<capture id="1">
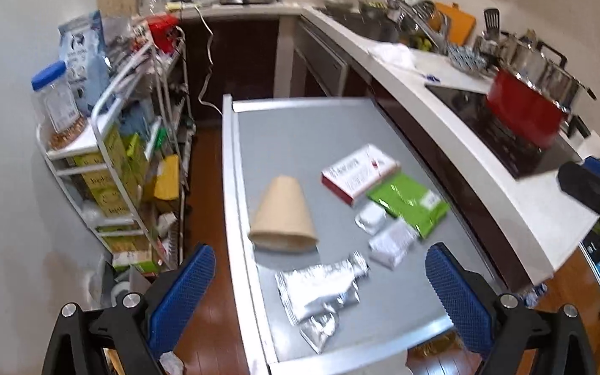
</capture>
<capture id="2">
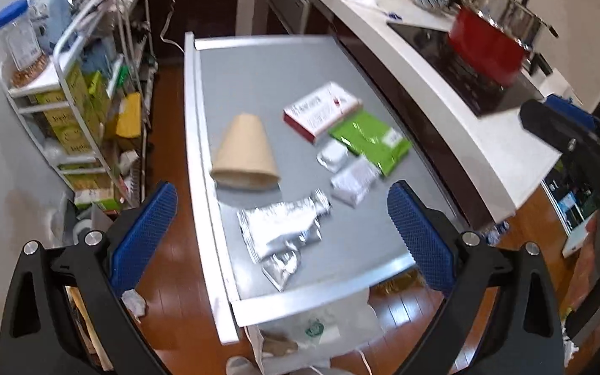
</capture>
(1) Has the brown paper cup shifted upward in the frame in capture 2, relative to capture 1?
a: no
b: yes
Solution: b
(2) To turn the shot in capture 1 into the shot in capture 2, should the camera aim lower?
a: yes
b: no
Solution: a
